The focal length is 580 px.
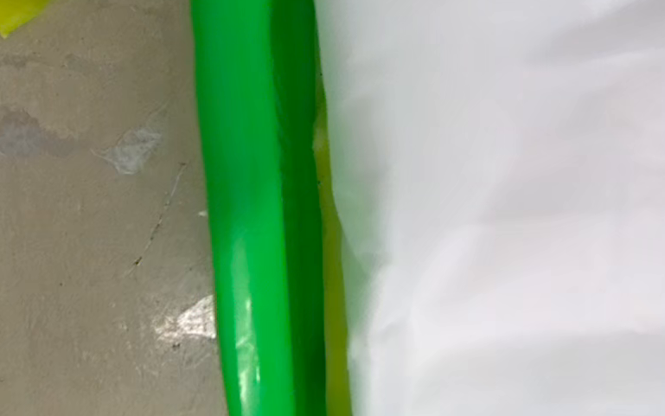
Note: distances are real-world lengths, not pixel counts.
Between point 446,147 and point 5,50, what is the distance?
0.159 m

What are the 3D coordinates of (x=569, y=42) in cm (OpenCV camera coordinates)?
(5.9, -3.9, 13.5)

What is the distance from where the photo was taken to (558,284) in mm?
154

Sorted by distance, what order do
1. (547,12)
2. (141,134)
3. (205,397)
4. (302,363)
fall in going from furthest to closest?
(205,397) → (141,134) → (302,363) → (547,12)

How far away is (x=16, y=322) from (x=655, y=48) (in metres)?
0.233

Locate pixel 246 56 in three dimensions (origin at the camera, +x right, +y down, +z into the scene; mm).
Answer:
(-18, -32, 131)

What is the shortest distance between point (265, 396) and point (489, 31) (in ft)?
0.332

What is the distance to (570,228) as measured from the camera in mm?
150

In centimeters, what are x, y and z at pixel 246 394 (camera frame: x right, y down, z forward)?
(-2.0, 4.3, 15.4)

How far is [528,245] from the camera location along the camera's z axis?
14.9 centimetres

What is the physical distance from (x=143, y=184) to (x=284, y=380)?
0.355 feet

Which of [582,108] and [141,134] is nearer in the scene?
[582,108]

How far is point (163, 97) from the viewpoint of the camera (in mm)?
224

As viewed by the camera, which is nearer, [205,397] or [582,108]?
[582,108]

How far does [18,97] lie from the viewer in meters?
0.216

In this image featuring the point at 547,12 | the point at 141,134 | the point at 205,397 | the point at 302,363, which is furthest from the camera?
the point at 205,397

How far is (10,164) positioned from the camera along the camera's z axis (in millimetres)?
222

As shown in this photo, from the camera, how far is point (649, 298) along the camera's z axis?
16.1 centimetres

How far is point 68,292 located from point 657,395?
0.209 m

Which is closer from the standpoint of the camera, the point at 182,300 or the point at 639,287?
the point at 639,287

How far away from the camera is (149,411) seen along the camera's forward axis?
0.839 ft

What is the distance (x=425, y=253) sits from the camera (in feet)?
0.472
